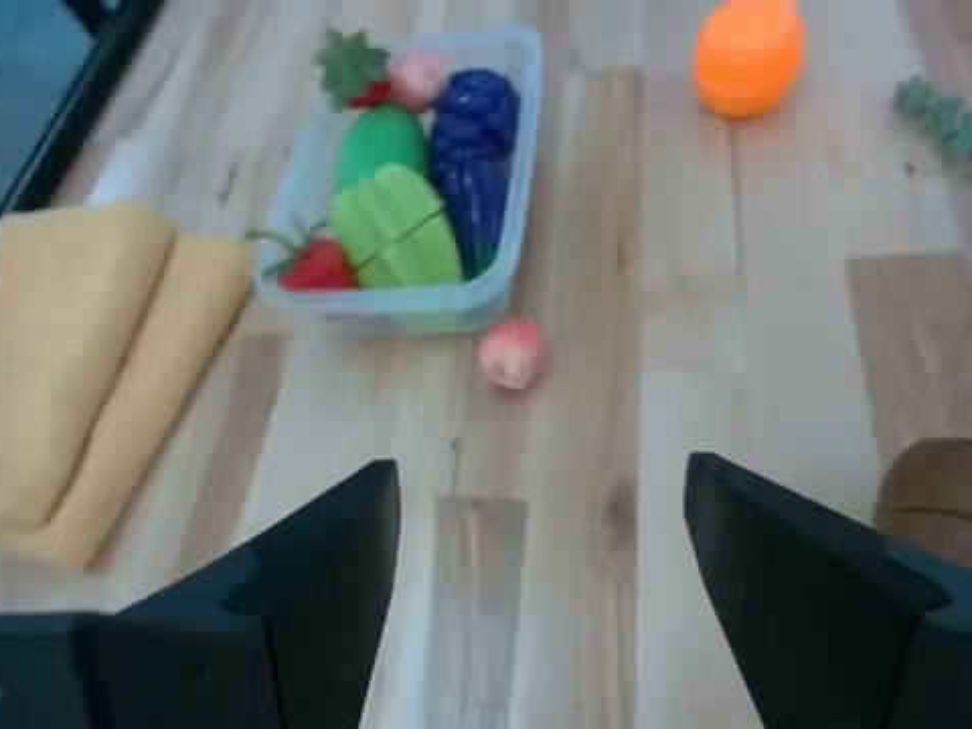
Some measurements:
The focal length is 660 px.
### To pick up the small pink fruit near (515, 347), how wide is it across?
0.029 metres

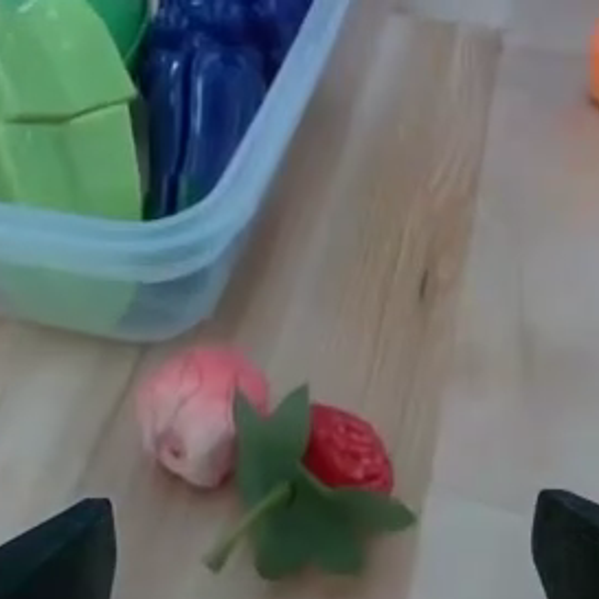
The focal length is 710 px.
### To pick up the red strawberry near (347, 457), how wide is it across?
0.015 metres

